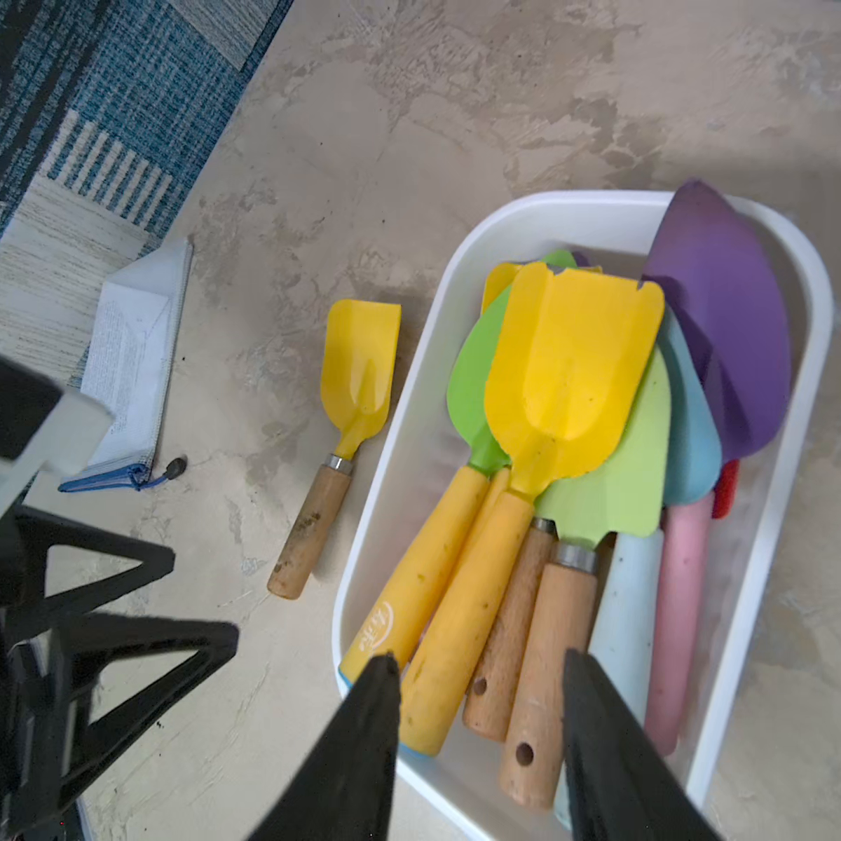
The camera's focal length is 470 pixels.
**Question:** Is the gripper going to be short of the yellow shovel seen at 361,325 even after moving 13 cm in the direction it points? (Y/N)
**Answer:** Y.

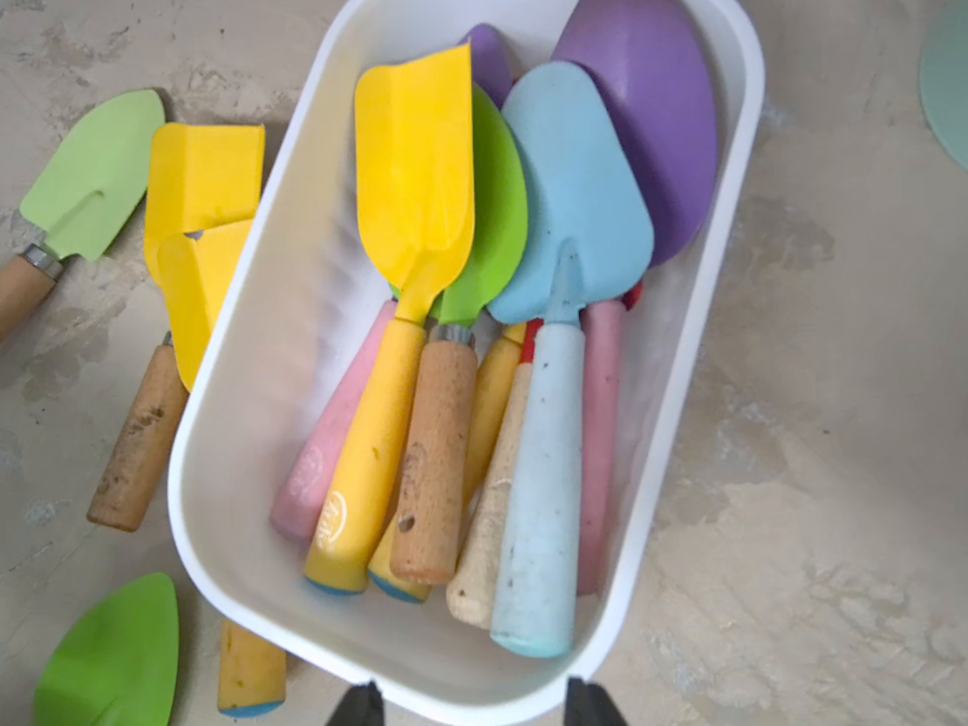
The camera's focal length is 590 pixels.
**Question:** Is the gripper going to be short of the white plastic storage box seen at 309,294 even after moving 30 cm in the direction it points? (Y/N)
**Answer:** N.

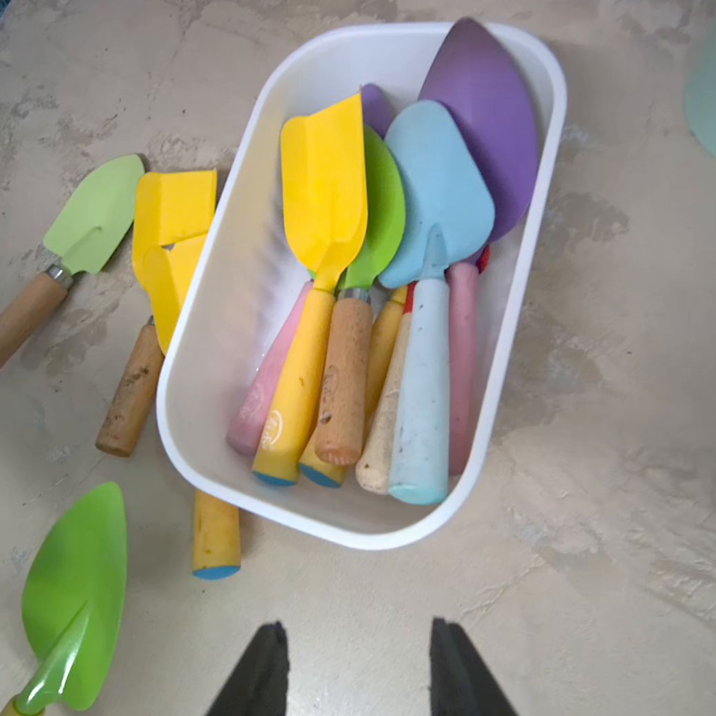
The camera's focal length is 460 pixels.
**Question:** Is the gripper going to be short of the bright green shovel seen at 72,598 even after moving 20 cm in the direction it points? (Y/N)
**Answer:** N.

